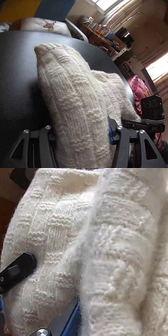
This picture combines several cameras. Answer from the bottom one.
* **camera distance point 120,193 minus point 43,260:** -0.063 meters
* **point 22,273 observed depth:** 0.158 meters
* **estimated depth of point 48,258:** 0.154 meters
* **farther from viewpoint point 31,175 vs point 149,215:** point 31,175
